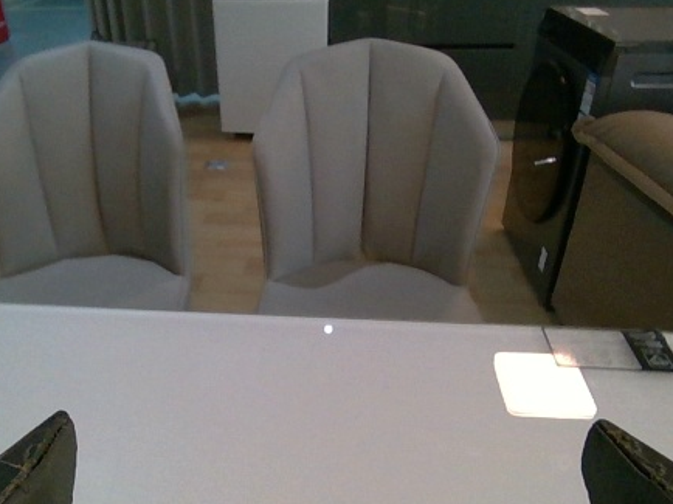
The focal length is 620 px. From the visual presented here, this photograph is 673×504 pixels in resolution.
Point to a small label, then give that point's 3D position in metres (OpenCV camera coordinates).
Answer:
(619,351), at (0.321, 0.114, 0.726)

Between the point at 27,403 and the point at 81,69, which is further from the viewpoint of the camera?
the point at 81,69

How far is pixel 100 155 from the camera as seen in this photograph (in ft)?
4.226

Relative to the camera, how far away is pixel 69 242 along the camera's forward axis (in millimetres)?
1382

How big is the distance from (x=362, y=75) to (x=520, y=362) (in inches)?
27.01

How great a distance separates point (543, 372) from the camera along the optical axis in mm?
690

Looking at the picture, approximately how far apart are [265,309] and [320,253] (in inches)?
7.21

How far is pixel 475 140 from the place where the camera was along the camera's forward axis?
3.810 feet

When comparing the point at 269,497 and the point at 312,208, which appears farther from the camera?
the point at 312,208

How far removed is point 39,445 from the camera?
0.271 ft

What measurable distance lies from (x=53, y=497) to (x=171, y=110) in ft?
4.028

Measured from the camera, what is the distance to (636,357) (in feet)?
2.344

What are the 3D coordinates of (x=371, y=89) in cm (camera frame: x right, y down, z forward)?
(6.3, -30.5, 120.1)

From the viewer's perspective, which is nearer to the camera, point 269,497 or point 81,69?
point 269,497

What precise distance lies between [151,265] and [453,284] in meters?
0.681

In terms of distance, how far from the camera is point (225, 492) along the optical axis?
1.696 feet

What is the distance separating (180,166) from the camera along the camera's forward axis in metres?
1.261

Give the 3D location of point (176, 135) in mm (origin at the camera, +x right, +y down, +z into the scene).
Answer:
(-322, -232, 1232)
